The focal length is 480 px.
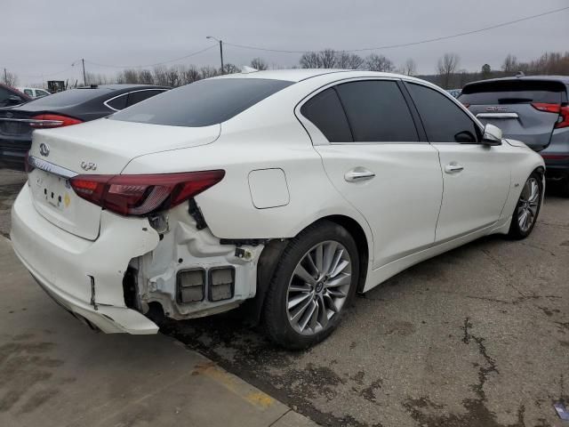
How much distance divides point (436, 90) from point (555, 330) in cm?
192

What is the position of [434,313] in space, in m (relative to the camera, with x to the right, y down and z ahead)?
(1.03, 0.69, 3.29)

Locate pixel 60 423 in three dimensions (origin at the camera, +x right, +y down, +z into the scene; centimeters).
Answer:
(-101, 95, 218)

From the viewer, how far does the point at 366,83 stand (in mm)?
3195

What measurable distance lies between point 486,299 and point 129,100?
211 inches

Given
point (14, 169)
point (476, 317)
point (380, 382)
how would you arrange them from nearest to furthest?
point (380, 382) < point (476, 317) < point (14, 169)

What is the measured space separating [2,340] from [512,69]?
52.5m

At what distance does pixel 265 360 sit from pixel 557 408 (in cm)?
149

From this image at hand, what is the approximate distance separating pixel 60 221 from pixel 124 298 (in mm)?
627

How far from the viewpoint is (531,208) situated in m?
4.89

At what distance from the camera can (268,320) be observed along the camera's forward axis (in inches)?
99.8

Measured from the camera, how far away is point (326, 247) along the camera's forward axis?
2719 millimetres

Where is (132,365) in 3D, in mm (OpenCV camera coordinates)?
(-843, 838, 2652)

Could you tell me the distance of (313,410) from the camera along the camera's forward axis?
2.29 metres

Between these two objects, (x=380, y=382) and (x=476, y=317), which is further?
(x=476, y=317)

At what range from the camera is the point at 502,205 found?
429 cm

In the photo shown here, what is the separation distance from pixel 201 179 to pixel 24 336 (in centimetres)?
170

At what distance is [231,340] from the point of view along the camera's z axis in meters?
2.94

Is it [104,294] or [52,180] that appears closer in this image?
[104,294]

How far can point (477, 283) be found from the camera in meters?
3.81

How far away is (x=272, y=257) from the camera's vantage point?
2420mm

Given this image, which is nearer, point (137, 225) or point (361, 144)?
point (137, 225)

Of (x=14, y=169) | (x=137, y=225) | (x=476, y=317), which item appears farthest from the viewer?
(x=14, y=169)
